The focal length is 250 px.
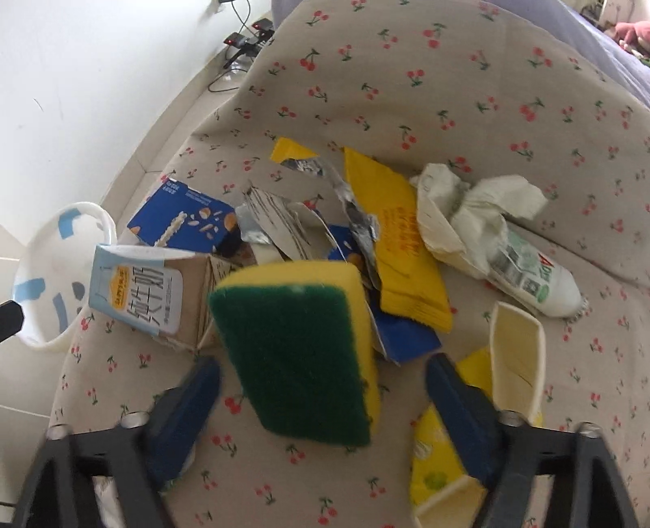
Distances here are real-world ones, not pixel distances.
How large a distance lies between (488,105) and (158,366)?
29.2 cm

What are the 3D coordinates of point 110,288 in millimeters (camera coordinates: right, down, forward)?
(-152, 10, 143)

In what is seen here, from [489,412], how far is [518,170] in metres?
0.170

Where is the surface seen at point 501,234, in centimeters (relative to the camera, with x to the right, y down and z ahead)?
(11.2, -2.6, 14.9)

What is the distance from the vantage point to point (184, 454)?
0.206 ft

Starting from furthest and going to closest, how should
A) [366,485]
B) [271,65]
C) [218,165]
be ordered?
[218,165] > [271,65] > [366,485]

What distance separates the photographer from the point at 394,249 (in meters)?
0.157

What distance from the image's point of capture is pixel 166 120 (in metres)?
0.660

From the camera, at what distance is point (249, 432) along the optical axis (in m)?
0.144

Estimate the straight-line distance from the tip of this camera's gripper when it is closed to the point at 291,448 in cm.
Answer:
7.6

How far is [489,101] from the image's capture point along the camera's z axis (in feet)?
0.417

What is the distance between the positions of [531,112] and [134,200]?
86.0 centimetres

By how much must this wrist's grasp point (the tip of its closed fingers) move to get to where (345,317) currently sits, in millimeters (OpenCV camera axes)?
(4, -23, -44)

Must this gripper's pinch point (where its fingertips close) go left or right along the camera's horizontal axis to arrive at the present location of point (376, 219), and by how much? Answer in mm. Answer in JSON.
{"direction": "right", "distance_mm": 28}

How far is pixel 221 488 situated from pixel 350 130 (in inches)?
10.97

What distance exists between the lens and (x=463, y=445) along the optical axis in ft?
0.215

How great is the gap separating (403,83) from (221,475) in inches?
11.25

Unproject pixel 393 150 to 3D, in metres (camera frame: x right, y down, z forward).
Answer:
(0.049, -0.095, 0.189)

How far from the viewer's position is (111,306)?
143 millimetres

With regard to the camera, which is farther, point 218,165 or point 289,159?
point 218,165

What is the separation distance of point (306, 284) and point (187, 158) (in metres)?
0.233

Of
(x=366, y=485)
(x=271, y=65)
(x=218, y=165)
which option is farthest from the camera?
(x=218, y=165)

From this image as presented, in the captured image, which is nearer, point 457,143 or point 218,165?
point 457,143

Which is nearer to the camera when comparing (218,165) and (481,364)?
(481,364)

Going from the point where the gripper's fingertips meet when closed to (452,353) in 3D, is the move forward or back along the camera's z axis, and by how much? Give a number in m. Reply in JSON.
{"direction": "forward", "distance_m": 0.032}

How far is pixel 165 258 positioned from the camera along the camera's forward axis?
0.433 feet

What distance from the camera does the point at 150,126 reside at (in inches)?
23.52
